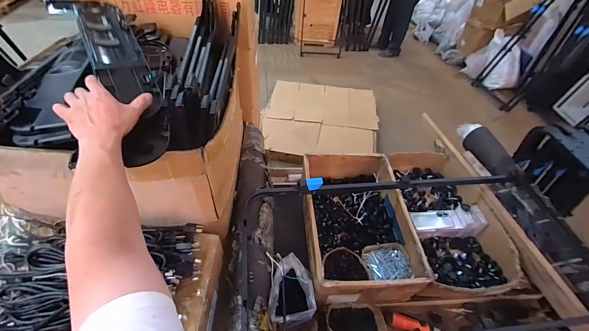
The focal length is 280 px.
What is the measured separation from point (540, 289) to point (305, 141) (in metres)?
1.669

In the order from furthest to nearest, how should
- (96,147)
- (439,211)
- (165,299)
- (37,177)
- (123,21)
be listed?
(439,211) > (123,21) > (37,177) > (96,147) > (165,299)

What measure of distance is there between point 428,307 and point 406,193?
0.439 metres

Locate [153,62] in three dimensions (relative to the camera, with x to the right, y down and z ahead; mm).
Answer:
(-407, -297, 812)

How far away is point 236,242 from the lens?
2.751 ft

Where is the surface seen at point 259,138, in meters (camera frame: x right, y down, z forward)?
(-0.144, -0.112, 1.164)

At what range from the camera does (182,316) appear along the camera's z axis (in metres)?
0.645

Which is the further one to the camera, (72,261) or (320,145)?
(320,145)

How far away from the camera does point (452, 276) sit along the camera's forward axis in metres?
0.954

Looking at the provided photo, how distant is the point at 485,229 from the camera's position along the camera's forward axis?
3.416 feet

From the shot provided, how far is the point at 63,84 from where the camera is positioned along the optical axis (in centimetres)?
68.1

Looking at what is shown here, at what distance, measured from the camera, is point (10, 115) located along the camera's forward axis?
596mm

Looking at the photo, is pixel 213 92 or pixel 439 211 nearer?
pixel 213 92

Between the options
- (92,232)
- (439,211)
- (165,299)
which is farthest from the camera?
(439,211)

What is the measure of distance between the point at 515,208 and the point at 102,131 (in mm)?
1261

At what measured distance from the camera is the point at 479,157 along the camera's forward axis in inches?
49.87

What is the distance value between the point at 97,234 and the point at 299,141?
200.1 cm

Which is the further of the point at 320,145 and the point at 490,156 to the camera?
the point at 320,145

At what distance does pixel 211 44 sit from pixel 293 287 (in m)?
0.740

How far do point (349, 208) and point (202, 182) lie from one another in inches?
25.84

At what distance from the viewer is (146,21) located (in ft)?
2.950

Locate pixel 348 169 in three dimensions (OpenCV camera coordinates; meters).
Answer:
(0.232, 0.018, 1.201)

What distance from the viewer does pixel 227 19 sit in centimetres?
90.6
